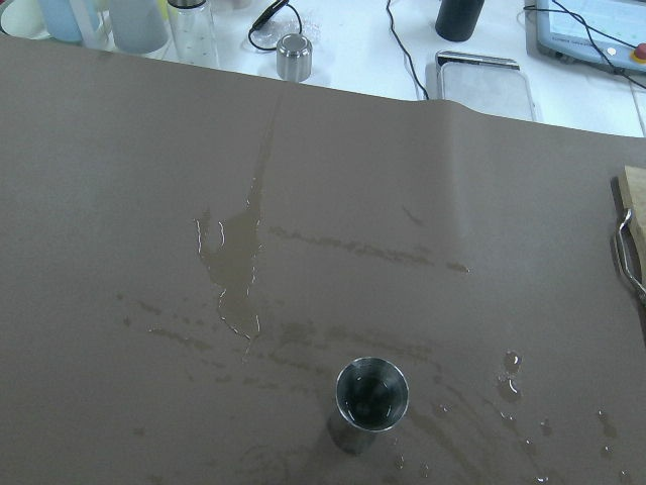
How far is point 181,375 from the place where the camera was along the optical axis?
16.32 inches

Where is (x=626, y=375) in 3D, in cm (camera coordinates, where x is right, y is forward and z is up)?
(28.7, 44.3, -12.3)

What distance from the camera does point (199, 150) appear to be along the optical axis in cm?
55.2

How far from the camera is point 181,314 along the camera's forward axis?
444 millimetres

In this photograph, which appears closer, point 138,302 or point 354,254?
point 138,302

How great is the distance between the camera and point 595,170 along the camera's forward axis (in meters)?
0.57

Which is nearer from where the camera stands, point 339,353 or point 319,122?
point 339,353

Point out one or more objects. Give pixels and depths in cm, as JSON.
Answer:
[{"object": "jigger", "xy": [371, 396], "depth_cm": 33.1}]

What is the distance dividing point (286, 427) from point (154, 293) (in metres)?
0.18

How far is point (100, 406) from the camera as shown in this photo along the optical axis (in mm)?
397

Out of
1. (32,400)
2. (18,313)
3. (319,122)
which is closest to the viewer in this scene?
(32,400)

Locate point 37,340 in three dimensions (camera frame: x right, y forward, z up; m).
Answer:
(-0.258, 0.423, -0.086)

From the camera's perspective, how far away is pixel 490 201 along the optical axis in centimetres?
53.9

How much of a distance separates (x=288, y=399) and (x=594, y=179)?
1.462ft

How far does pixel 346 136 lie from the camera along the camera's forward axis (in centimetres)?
57.8

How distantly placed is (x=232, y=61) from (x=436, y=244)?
0.50m

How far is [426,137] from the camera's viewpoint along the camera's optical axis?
1.911ft

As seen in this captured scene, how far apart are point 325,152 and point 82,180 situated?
10.85 inches
